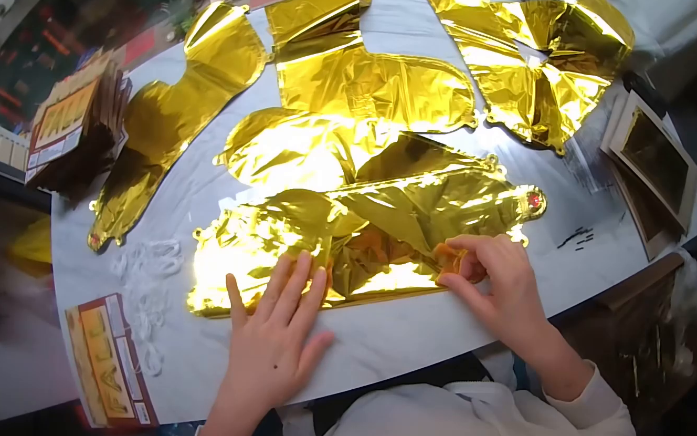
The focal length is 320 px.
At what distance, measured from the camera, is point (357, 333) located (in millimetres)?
339

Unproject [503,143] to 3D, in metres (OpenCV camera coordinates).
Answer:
(0.196, -0.102, 0.378)

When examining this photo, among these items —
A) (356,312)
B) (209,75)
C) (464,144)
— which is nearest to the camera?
(356,312)

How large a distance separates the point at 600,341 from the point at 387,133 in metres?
0.726

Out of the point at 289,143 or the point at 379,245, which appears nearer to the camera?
the point at 379,245

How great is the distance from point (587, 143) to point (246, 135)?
0.473 meters

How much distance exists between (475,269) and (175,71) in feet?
1.780

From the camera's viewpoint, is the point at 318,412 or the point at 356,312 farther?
the point at 318,412

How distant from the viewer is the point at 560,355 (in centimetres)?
25.9

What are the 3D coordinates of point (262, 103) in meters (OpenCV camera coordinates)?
(-0.121, -0.158, 0.416)

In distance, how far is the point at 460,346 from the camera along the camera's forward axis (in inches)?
12.72

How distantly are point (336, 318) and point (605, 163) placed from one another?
429 millimetres

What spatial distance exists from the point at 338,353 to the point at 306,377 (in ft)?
0.151

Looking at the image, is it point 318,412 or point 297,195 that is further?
point 318,412

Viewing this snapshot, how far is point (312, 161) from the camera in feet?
1.261

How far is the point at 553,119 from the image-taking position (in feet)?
1.217

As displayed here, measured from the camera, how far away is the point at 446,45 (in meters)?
0.416

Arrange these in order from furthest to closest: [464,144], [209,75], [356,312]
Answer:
[209,75], [464,144], [356,312]

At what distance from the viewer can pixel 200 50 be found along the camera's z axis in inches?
17.76

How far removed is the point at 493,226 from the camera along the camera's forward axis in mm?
354

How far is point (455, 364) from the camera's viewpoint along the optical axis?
0.456 meters

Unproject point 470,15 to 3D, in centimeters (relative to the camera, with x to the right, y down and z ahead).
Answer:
(18.2, -33.8, 42.5)

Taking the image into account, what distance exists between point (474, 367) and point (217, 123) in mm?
546
